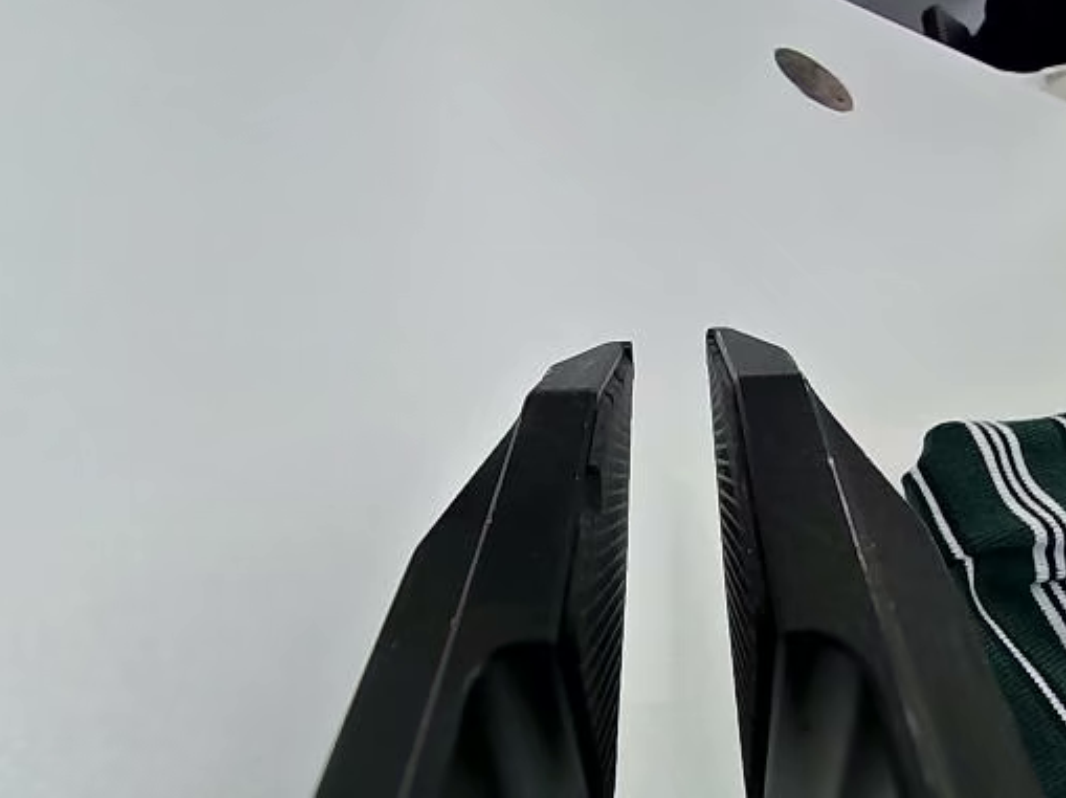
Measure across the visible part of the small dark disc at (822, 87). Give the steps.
True size ≈ 6.0 cm
Edges: (778, 48), (849, 110)
Size in the image = √((849 − 778)² + (110 − 48)²) = 94 px
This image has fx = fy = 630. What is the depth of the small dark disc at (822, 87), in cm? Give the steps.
Distance from the camera = focal length × true size / size in the image = 630 × 6.0 / 94 = 40.2 cm
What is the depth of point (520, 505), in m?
0.063
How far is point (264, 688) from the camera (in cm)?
11.2
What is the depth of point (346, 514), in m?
0.135
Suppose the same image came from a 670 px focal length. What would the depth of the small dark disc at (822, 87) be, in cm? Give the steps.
Distance from the camera = focal length × true size / size in the image = 670 × 6.0 / 94 = 42.8 cm
